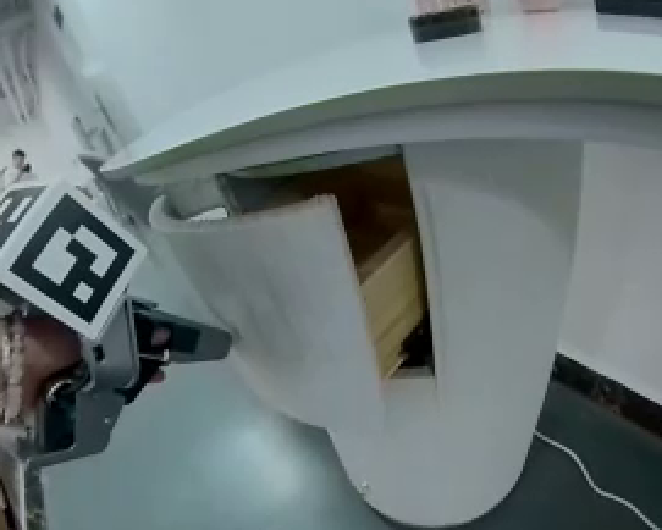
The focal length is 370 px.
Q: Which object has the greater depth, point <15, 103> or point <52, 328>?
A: Point <15, 103>.
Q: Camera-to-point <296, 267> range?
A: 0.215 meters.
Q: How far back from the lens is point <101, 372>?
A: 0.168 meters.
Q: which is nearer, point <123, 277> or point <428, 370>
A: Point <123, 277>.
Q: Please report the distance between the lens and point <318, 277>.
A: 0.219 meters.
